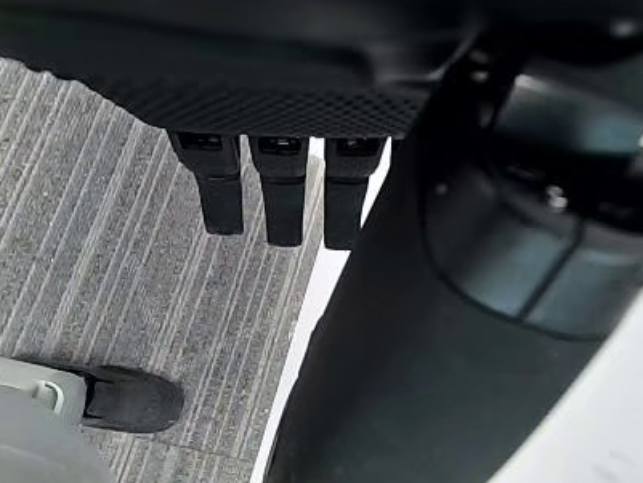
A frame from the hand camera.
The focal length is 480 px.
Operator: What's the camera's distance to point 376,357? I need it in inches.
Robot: Approx. 2.0 inches
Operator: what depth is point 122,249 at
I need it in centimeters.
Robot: Approx. 57.7 centimeters
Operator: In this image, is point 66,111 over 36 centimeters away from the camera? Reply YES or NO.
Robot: YES
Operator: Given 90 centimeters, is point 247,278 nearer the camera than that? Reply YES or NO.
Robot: YES
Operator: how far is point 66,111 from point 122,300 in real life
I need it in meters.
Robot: Approx. 0.234 meters
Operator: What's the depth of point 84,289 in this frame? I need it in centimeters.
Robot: Approx. 55.4 centimeters
